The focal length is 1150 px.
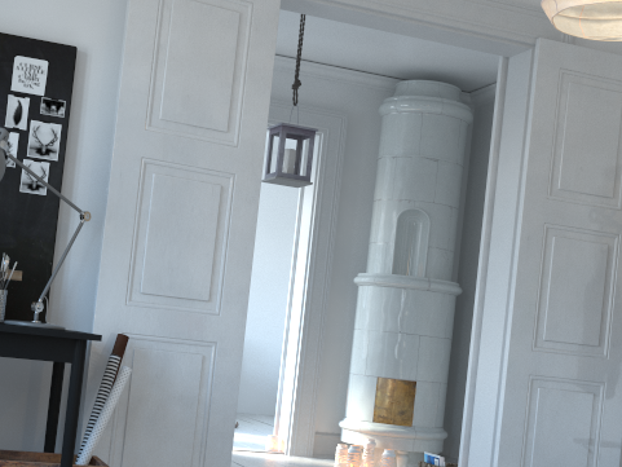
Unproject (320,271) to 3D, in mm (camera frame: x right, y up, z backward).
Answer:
(66, -272, -8261)

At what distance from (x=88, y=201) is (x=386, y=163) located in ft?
12.1

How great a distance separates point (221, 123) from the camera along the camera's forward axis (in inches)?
192

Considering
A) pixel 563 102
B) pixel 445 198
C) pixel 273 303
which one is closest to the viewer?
pixel 563 102

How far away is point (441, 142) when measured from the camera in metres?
8.06

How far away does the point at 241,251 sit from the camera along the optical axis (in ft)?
16.1

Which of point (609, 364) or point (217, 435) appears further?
point (609, 364)

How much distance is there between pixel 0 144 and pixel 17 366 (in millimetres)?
975

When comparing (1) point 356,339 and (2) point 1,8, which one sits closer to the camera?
(2) point 1,8

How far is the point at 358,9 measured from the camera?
5236 mm

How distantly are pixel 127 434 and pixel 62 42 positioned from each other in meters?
1.63

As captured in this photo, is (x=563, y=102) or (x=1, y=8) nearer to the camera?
(x=1, y=8)

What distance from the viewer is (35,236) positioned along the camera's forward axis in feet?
15.2

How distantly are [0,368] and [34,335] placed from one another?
742mm

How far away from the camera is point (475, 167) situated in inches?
341

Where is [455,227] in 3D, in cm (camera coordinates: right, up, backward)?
(103, 4, -817)

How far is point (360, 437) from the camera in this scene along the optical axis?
7851 millimetres

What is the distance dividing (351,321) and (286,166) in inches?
85.5

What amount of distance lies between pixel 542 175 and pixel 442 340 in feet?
9.05

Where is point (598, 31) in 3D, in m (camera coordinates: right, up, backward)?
(0.69, 0.48, -2.77)

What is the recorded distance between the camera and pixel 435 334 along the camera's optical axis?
25.9 ft

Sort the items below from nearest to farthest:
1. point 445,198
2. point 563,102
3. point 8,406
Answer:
point 8,406 < point 563,102 < point 445,198

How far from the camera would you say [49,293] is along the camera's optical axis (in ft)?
15.4
